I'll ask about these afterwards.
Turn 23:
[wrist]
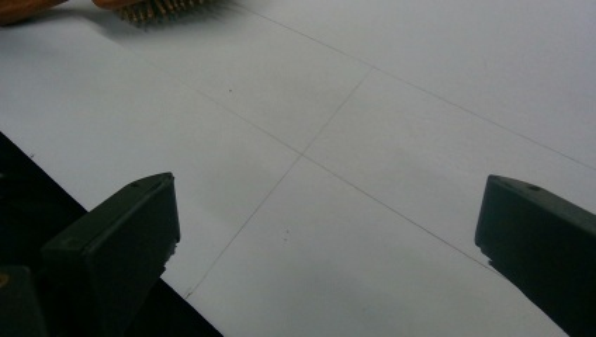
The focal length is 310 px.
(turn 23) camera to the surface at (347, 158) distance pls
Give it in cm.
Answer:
19.8 centimetres
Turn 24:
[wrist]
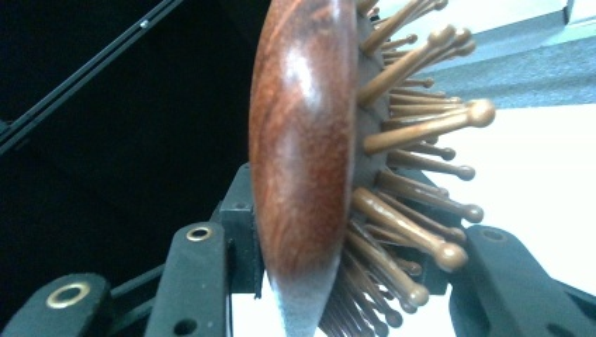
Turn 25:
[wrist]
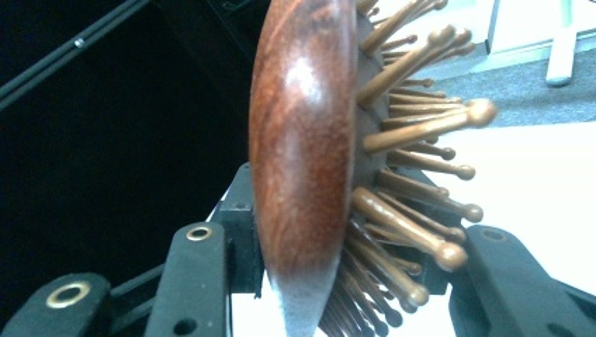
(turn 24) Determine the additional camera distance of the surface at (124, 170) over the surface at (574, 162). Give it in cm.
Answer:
77.8 centimetres
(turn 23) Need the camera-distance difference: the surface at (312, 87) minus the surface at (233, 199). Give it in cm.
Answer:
3.6 centimetres
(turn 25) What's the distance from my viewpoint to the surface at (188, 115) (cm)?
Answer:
126.4 centimetres
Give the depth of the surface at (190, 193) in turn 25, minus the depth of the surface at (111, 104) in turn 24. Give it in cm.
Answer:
29.1 centimetres
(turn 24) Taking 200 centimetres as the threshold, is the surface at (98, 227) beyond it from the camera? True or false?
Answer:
false
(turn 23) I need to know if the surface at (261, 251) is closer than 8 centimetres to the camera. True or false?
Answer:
false
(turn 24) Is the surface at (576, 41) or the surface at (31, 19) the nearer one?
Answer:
the surface at (31, 19)
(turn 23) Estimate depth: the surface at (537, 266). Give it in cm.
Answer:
7.8 centimetres
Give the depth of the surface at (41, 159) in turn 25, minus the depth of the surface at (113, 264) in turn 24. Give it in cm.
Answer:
-16.9 centimetres
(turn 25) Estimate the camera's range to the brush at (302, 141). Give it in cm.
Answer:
5.4 centimetres
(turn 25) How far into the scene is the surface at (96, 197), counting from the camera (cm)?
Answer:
106.2 centimetres
